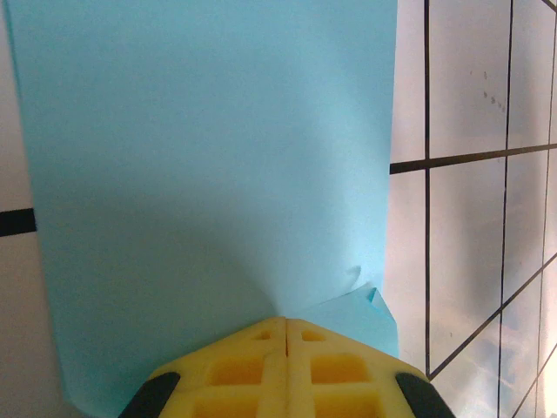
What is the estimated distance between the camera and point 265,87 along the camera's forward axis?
8.7 centimetres

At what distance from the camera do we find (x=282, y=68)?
0.294 ft

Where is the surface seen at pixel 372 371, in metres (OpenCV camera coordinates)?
(0.018, 0.030, 0.065)

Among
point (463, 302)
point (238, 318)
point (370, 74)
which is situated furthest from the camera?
point (463, 302)

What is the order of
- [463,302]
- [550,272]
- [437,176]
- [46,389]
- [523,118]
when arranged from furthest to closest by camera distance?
[550,272]
[523,118]
[463,302]
[437,176]
[46,389]

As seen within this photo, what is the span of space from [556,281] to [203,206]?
1.249 ft

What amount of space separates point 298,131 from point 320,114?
1.1 cm

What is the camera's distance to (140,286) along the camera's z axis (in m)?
0.070

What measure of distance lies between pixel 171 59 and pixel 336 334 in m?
0.071

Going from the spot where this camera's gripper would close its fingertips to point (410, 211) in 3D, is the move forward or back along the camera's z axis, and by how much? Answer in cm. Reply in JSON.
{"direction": "forward", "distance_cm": 4.4}

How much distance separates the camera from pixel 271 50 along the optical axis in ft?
0.285

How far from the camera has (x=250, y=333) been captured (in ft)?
0.266

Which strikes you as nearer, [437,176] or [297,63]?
[297,63]

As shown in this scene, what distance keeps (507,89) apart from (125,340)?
0.765 ft

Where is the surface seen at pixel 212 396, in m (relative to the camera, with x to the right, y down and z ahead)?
(-0.011, 0.032, 0.059)

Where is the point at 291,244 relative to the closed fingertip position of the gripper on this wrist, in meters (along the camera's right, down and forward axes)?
(0.003, -0.025, 0.003)

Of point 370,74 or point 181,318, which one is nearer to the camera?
point 181,318

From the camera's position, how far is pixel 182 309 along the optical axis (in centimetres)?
7.7

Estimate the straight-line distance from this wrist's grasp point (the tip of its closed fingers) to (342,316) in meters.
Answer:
0.024

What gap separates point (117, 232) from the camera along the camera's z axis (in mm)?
67

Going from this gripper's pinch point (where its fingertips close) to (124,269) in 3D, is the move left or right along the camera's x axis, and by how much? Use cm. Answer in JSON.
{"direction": "left", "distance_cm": 3.2}

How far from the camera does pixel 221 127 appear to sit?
0.080m

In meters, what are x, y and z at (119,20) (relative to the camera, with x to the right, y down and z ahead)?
(-0.029, -0.036, 0.064)

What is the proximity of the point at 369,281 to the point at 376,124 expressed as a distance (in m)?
0.054

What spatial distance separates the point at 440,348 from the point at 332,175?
11.8cm

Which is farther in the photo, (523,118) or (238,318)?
(523,118)

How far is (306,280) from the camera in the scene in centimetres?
10.0
